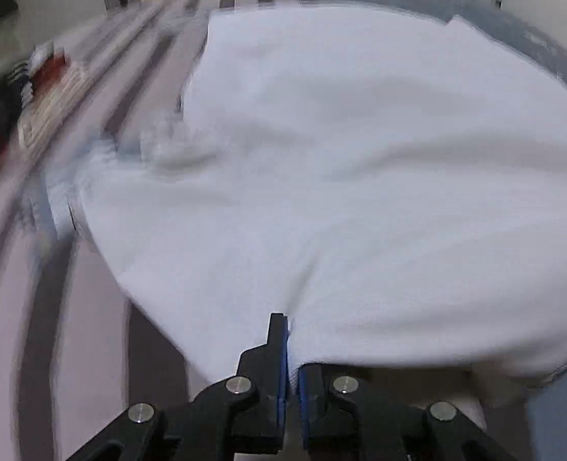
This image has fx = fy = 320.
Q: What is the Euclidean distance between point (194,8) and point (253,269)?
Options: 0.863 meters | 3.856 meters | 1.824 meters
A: 0.863 meters
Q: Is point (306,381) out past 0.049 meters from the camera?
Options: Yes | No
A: Yes
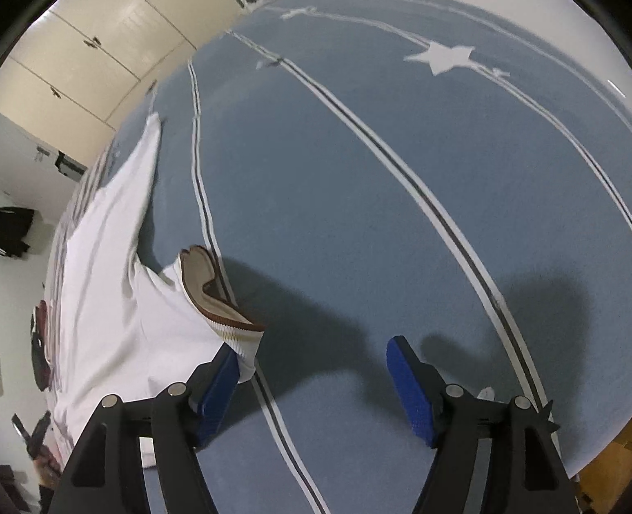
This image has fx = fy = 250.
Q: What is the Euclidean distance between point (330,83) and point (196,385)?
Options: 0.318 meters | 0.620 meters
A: 0.318 meters
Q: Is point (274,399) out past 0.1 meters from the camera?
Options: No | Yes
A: Yes
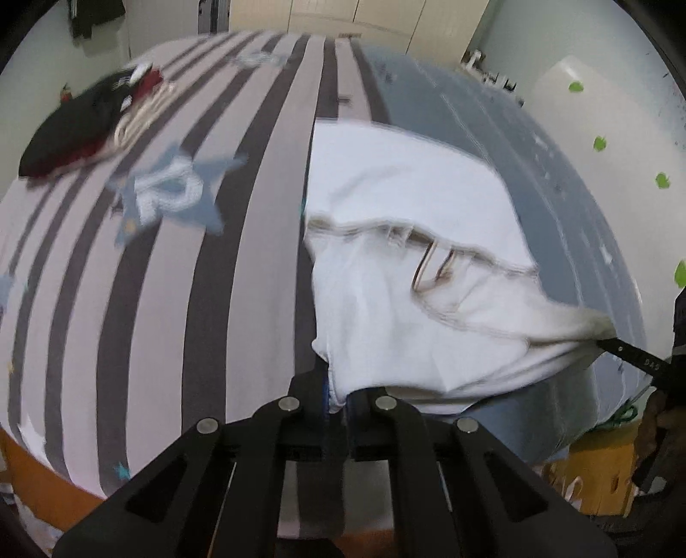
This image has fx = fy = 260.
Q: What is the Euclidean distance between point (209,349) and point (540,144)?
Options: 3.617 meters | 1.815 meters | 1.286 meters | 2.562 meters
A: 1.286 meters
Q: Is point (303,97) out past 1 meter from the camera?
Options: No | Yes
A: No
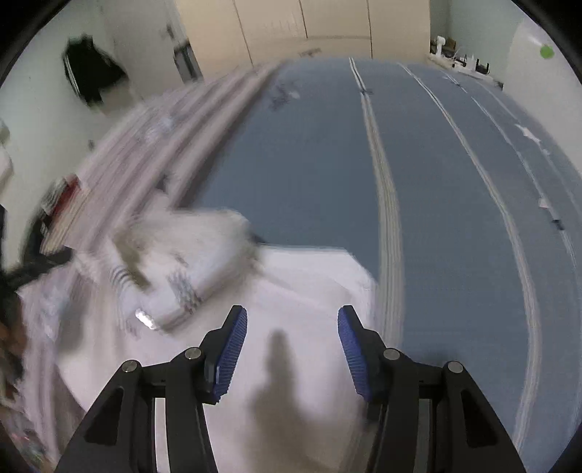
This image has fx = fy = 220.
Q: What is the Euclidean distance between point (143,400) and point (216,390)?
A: 0.027 meters
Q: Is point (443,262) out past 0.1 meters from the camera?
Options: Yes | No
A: Yes
